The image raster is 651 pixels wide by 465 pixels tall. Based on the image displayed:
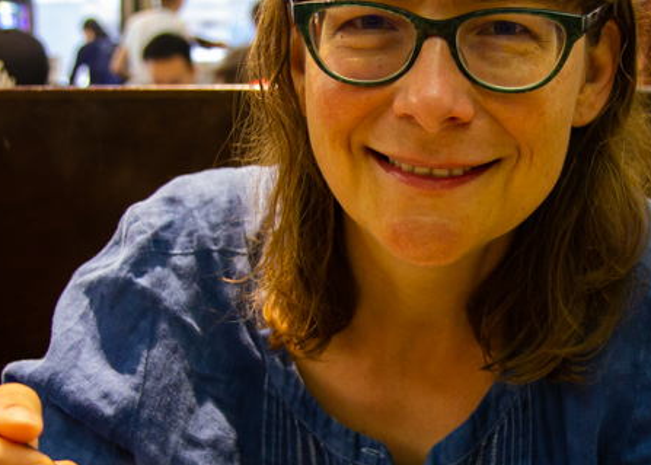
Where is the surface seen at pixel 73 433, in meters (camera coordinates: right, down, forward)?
(-0.25, 0.20, 1.04)

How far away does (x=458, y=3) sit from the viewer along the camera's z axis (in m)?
0.91

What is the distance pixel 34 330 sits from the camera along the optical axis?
72.7 inches

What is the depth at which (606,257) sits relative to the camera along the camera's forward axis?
41.1 inches

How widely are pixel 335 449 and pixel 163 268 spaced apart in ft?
0.89

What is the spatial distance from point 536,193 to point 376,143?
0.16 metres

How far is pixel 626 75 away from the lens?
1067 millimetres

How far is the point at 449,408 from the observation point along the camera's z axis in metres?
1.07

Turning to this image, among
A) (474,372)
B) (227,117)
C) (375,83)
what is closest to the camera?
(375,83)

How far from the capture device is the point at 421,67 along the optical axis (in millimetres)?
900

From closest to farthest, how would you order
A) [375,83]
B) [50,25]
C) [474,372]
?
[375,83] → [474,372] → [50,25]

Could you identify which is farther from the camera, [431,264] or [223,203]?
[223,203]

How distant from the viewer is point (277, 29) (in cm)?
111

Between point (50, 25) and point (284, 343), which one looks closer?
point (284, 343)

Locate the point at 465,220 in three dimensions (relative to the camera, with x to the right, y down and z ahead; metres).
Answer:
(0.13, -0.01, 0.94)

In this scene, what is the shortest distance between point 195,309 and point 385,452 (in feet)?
0.86

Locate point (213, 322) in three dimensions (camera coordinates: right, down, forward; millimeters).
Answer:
(-121, 99, 1125)

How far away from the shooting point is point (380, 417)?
3.56ft

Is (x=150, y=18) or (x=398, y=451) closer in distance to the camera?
(x=398, y=451)

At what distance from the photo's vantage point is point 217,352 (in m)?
1.11

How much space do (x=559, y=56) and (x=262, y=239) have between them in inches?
16.3

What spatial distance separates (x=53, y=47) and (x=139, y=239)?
13.5 meters

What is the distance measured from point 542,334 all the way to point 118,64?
27.1 feet
